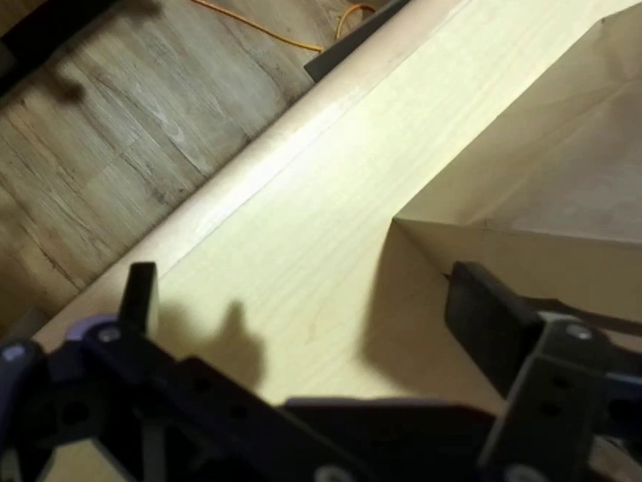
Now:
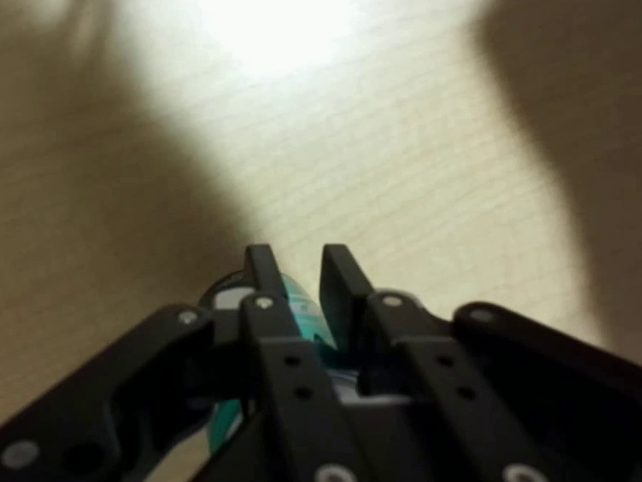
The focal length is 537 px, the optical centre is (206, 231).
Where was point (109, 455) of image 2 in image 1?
on the gripper
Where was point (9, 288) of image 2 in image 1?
out of view
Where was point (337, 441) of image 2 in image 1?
on the gripper
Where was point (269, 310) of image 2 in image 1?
on the gripper
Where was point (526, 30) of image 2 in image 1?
[387, 346]
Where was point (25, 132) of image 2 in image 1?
out of view
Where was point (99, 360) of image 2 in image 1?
on the gripper
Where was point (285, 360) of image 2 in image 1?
on the gripper
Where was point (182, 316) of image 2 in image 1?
on the gripper
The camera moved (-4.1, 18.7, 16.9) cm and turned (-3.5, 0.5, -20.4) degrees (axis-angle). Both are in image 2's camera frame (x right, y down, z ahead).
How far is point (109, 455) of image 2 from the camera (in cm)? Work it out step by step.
In image 1: it moves with the camera, so can't triangulate
Depth ≈ 8.4 cm
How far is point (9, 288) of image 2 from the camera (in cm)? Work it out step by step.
In image 1: out of view, so can't triangulate
Depth ≈ 23.0 cm
